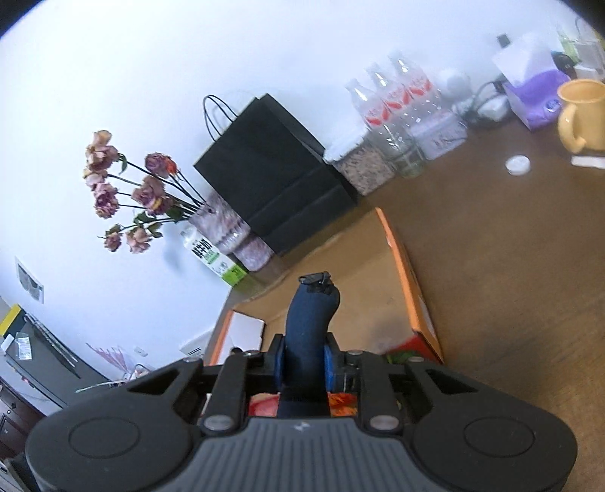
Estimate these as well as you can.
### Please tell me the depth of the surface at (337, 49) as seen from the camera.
It's roughly 47.9cm from the lens.

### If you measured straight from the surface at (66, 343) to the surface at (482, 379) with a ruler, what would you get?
The distance is about 288.0cm.

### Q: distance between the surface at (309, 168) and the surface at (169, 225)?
About 55.6cm.

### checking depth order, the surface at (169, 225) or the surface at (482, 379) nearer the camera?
The surface at (482, 379) is closer to the camera.

